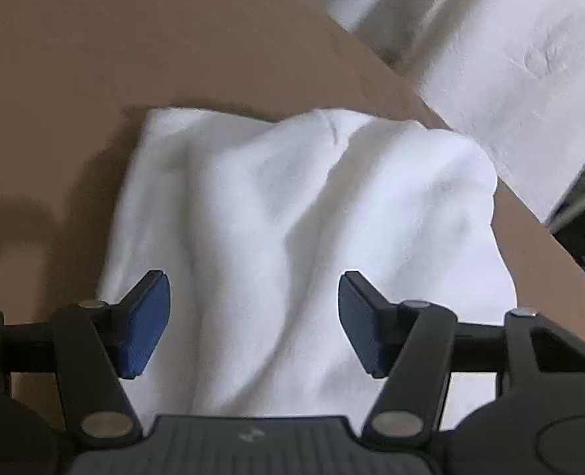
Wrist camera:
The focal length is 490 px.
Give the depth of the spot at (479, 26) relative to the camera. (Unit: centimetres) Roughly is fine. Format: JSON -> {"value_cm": 69}
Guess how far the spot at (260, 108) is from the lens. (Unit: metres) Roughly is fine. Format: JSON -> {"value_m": 0.34}
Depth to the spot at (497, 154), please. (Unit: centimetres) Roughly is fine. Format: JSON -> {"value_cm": 82}
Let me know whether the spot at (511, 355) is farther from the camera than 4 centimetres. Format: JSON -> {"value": true}
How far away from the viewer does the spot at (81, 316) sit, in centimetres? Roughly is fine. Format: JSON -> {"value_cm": 10}
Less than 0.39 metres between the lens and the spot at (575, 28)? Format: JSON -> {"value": false}
